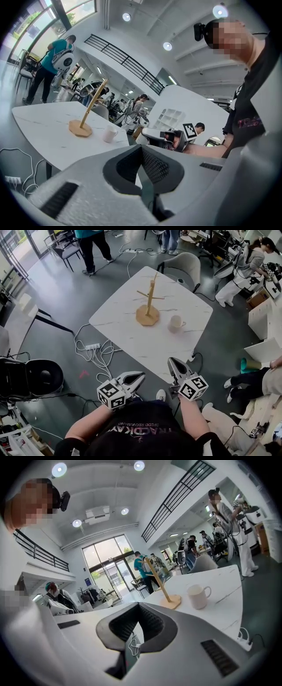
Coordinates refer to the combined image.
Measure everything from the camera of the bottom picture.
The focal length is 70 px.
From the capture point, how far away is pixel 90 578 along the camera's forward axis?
345.4cm

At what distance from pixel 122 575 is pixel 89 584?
218.2cm

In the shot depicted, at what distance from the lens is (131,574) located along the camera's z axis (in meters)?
4.699

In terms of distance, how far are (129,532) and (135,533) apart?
53.2cm

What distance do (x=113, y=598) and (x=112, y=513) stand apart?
542.7 cm

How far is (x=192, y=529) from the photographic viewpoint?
366.6 centimetres

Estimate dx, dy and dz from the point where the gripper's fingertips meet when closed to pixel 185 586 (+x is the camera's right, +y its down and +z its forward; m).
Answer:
(0.369, 0.077, 0.353)

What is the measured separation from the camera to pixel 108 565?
4215 mm

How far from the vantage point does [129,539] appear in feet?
15.764

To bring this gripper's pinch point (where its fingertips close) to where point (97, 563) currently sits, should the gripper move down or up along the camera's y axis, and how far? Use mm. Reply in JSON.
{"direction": "up", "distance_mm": 480}

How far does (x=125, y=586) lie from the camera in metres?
4.432

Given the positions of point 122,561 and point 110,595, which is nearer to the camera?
point 110,595

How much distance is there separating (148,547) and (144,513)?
2518 millimetres

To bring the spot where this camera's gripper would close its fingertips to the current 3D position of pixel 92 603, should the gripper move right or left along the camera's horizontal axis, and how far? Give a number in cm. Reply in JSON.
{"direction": "left", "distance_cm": 256.7}

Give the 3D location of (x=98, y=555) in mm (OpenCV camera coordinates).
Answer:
(-2747, -1030, 3977)

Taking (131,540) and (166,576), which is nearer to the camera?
(166,576)

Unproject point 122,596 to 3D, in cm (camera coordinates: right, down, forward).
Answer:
(-112.7, 173.3, 418.9)

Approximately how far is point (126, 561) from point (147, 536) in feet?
8.310

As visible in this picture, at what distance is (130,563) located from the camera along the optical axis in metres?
4.779

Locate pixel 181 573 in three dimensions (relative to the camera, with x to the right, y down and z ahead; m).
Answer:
(1.857, 0.117, 2.648)

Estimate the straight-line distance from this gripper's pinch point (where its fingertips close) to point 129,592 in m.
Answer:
4.628

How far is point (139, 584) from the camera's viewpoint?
161.77 inches

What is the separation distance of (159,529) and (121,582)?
4.238 m

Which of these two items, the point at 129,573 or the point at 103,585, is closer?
the point at 103,585

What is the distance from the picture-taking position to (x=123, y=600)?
351.6cm
